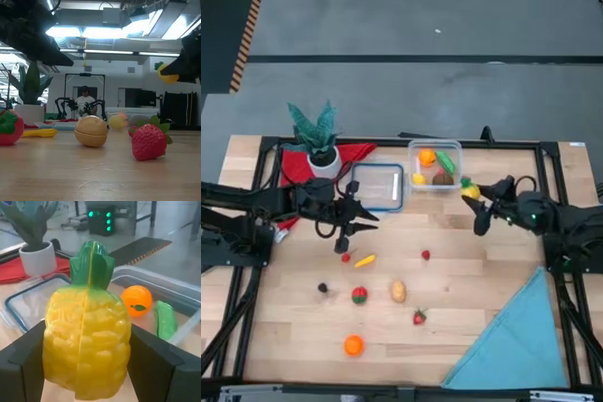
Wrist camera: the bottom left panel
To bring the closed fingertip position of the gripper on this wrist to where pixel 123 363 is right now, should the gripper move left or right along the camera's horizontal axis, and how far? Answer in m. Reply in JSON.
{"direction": "right", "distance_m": 0.019}

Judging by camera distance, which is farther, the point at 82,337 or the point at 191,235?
the point at 191,235

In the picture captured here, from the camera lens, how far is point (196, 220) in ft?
9.367

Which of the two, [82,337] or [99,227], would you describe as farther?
[99,227]

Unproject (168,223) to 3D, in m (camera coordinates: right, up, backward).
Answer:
(1.262, 1.494, -3.691)

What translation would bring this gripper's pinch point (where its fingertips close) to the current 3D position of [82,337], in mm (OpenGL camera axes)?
(1, 3, 31)

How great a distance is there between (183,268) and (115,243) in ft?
4.156

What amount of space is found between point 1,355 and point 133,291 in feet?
0.938

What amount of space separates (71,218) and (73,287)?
4.421 meters

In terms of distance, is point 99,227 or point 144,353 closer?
point 144,353

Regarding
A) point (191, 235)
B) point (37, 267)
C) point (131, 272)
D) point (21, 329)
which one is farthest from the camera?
point (191, 235)

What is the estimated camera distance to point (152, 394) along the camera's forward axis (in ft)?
0.252

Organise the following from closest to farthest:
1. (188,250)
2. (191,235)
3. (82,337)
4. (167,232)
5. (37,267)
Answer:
(82,337) → (37,267) → (188,250) → (191,235) → (167,232)

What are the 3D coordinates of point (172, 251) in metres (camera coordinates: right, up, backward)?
(0.951, 0.673, -2.625)

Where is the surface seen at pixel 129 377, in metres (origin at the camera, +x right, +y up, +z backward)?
(0.036, -0.100, -0.248)

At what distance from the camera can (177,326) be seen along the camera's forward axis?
0.959 ft

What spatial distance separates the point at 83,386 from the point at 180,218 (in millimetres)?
4393

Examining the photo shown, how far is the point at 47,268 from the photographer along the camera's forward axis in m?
0.499

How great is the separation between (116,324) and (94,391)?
0.031 meters

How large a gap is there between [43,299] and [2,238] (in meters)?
3.966

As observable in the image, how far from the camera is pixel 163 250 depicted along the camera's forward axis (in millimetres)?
2671

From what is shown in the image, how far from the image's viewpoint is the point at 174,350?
0.240 ft

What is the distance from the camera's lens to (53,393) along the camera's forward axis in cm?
23.0

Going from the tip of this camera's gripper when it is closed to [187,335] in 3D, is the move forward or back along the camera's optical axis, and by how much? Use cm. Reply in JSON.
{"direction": "forward", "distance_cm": 19.6}

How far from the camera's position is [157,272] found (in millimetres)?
2204

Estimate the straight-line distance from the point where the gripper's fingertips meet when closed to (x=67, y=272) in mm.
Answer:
396

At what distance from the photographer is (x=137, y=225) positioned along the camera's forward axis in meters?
3.753
